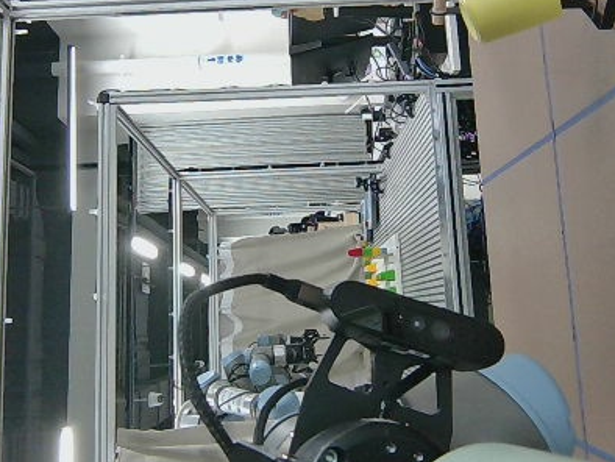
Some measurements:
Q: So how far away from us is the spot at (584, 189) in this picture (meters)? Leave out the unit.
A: 0.882
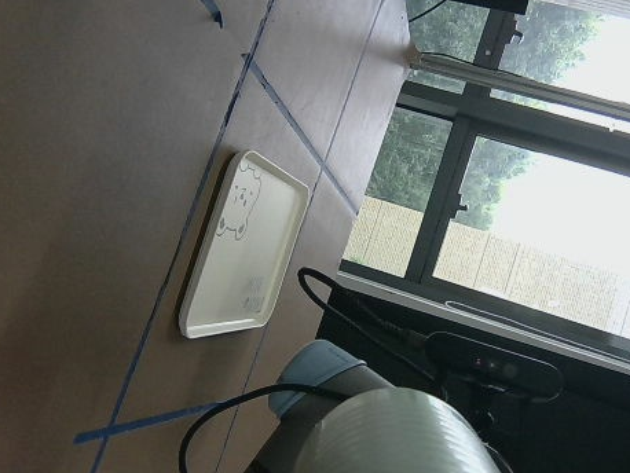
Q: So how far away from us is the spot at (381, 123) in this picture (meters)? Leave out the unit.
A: 1.382
